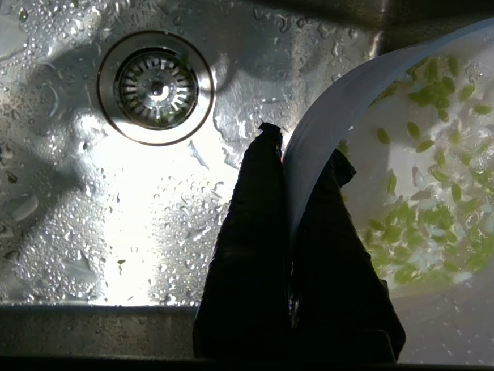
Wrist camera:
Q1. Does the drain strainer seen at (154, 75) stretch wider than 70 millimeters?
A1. yes

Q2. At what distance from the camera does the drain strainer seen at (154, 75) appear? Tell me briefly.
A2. Close to 379 millimeters.

